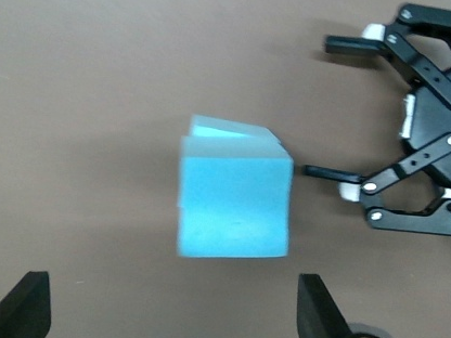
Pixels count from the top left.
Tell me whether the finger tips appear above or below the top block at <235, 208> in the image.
below
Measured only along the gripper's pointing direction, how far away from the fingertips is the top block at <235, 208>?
roughly 0.06 m
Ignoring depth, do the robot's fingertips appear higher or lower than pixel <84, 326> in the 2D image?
higher
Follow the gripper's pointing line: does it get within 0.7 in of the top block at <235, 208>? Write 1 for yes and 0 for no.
0
